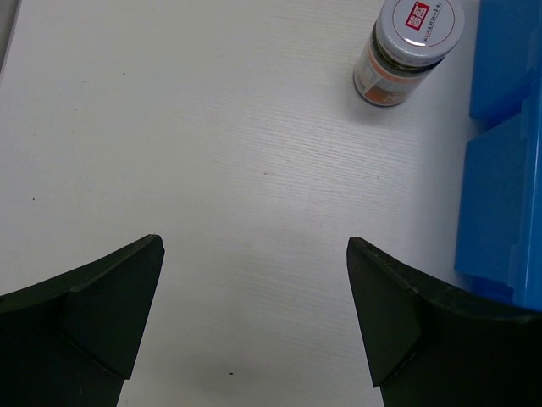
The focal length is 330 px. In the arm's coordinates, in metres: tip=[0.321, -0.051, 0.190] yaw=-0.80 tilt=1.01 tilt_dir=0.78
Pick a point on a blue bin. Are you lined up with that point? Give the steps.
Blue bin: pixel (500, 233)
Where the gripper would land if lowered straight down: (263, 246)
Error right in the image ≈ 0.189 m
Error up in the image ≈ 0.010 m
Image right, in the arm's axes = (cos(yaw), sin(yaw)) = (cos(-0.80), sin(-0.80)) = (0.697, -0.717)
Image up, in the arm's axes = (-sin(yaw), cos(yaw)) = (0.717, 0.697)
Move = error right * image right + error up * image up = 0.189 * (0.697, -0.717) + 0.010 * (0.717, 0.697) = (0.139, -0.129) m
Target = tip + move = (0.321, -0.051) + (0.139, -0.129) = (0.460, -0.180) m
Distance to move = sqrt(0.139^2 + (-0.129)^2) = 0.190 m
Lined up (within 0.02 m)? 0.190 >= 0.02, so no
